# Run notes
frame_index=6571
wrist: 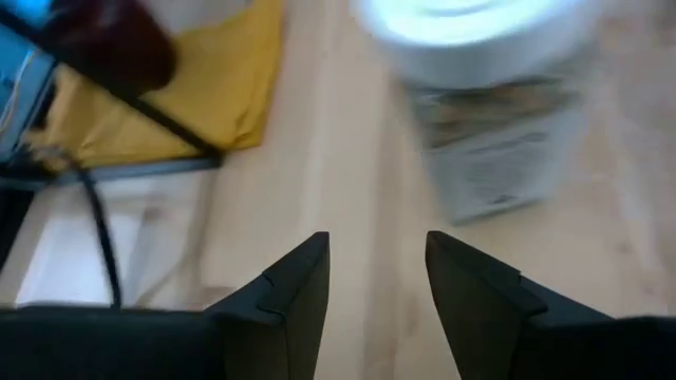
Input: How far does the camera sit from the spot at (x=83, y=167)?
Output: 0.271 meters
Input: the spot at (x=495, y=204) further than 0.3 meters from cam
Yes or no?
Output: no
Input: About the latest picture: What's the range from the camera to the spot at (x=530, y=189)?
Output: 0.132 meters
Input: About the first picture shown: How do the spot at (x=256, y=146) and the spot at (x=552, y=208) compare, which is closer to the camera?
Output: the spot at (x=552, y=208)
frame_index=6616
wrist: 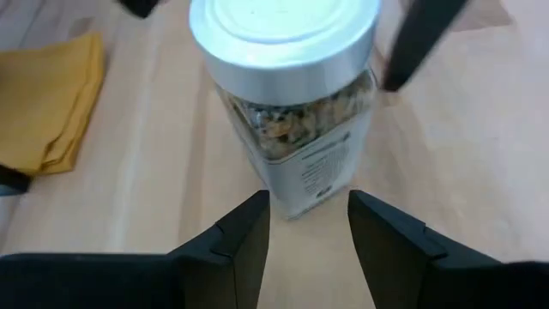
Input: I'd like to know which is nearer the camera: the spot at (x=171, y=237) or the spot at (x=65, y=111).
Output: the spot at (x=171, y=237)
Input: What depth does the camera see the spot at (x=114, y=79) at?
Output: 0.211 meters
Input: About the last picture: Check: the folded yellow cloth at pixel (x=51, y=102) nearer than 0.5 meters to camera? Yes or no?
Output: yes
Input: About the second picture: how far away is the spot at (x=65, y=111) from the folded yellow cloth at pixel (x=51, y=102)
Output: 0.016 meters
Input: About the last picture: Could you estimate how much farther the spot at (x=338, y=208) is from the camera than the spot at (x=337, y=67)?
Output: 0.089 meters
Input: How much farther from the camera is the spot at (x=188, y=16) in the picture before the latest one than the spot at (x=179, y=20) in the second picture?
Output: 0.068 meters
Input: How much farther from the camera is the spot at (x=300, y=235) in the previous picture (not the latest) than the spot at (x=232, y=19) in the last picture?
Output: 0.118 meters
